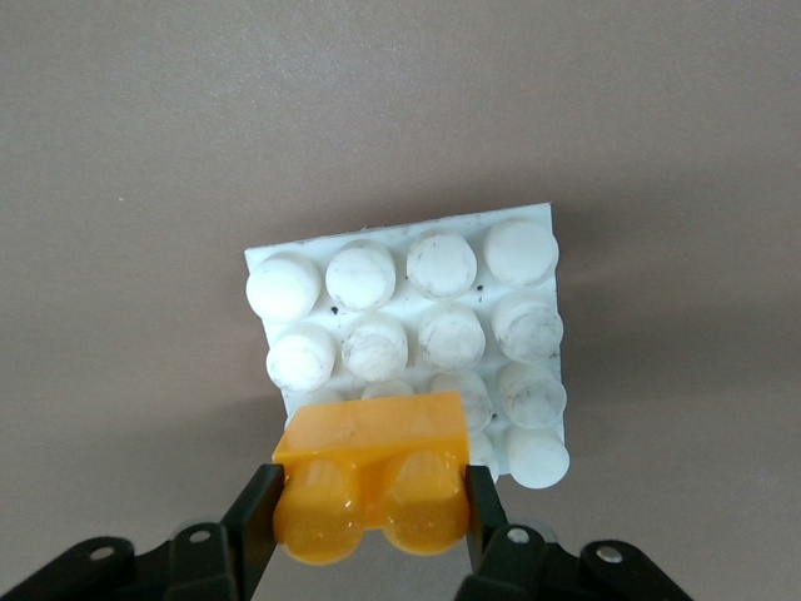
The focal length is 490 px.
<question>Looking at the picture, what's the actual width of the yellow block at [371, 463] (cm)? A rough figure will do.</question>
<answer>about 5 cm</answer>
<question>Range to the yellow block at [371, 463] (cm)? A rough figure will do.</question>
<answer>about 15 cm</answer>
